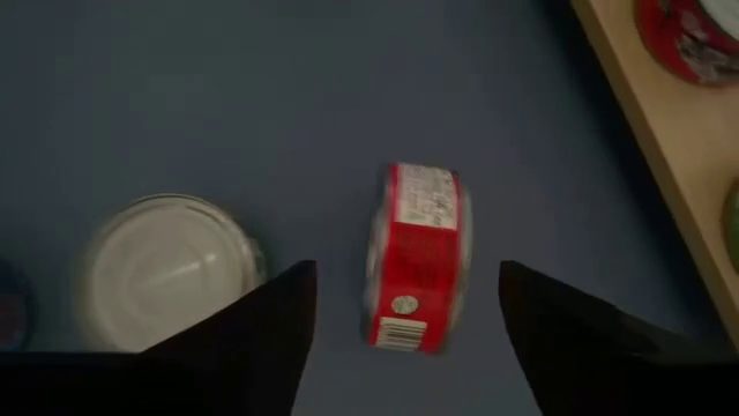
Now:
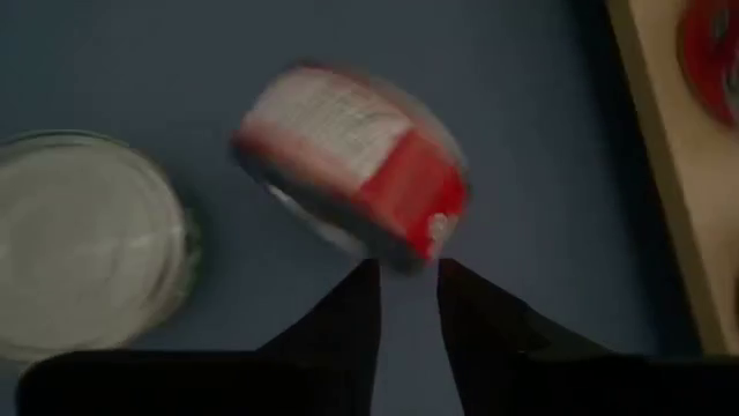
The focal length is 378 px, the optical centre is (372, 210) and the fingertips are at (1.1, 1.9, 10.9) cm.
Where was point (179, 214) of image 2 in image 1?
[248, 244]
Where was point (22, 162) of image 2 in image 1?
[135, 221]
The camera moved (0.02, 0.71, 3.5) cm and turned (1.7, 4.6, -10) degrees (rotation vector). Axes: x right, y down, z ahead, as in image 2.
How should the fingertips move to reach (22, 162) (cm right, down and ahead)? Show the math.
Same point in image 1: (135, 221)
Lens distortion: small
With the camera's turn undone = (135, 221) rotated by (-1.7, -4.6, 10) degrees = (91, 187)
Shift in x = 91 − 22 = 69 px
Pixels from centre = 91 − 372 = -281 px
Depth = (focal length × move right − pixels from centre × move ahead) / shift = (378 × 0.02 − (-281) × 3.5) / 69 = (7.56 − (-983.5)) / 69 = 991.06 / 69 = 14.4 cm
Right of the camera ≈ -13.5 cm
Down from the camera ≈ -1.9 cm
From the fingertips = (right, down, depth) − fingertips = (-13.5, -1.9, 14.4) − (1.1, 1.9, 10.9) = (-14.6, -3.8, 3.5) cm
Between the fingers? no
